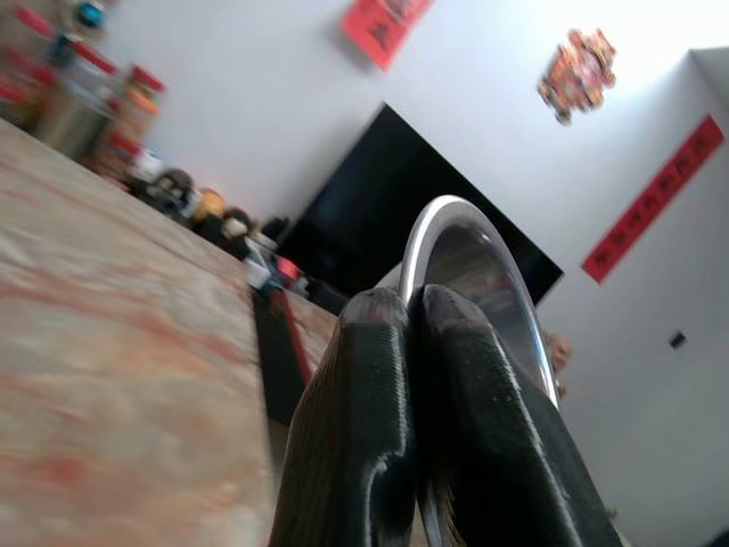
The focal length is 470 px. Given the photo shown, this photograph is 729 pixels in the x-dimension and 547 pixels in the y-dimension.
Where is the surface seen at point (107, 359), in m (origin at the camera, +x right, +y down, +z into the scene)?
(-0.246, 0.081, 0.434)

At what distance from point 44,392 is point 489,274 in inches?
13.88

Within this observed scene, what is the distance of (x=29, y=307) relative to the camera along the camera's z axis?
1.390 feet

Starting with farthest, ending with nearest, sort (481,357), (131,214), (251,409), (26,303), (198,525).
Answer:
1. (131,214)
2. (251,409)
3. (26,303)
4. (198,525)
5. (481,357)

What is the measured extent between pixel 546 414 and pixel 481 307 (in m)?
0.128

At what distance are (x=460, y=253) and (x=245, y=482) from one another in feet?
1.112

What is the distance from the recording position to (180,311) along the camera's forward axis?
0.616 metres

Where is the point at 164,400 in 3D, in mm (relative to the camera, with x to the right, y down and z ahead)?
(-194, 120, 437)

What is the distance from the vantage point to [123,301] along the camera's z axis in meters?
0.541

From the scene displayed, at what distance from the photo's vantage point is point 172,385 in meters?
0.464

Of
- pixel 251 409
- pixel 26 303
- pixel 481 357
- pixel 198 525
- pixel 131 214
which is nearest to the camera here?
pixel 481 357

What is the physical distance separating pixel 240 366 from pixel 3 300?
26.3 cm

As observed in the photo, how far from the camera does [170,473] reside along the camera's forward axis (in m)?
0.363

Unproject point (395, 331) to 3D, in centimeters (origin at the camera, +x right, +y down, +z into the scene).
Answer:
(0.4, 0.9, 7.3)

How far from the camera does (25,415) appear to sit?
32.3cm

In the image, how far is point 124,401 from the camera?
1.312 ft

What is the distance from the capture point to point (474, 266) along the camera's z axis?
0.180 m

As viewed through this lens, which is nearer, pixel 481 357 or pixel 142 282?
pixel 481 357

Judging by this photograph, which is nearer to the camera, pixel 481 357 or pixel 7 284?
pixel 481 357

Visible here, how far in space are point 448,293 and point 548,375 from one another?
11.5 cm

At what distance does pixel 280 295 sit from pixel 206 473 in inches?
23.00

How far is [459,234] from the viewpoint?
0.163 meters

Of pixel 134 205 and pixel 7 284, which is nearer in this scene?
pixel 7 284
